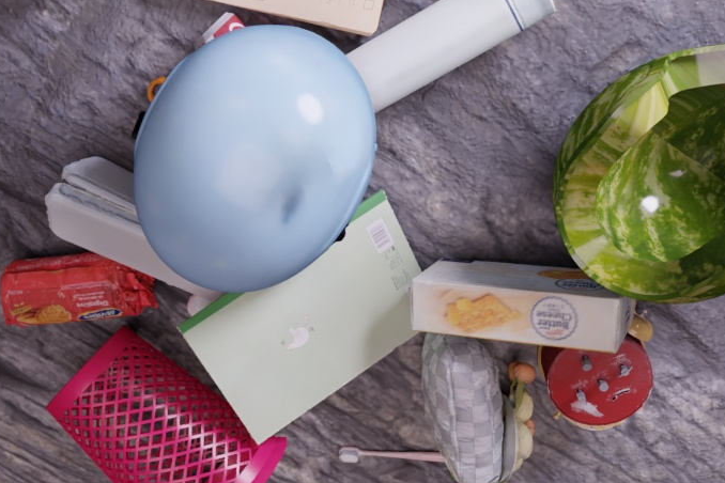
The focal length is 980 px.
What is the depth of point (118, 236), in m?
0.973
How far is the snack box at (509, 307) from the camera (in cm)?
99.6
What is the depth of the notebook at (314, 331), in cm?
103.2
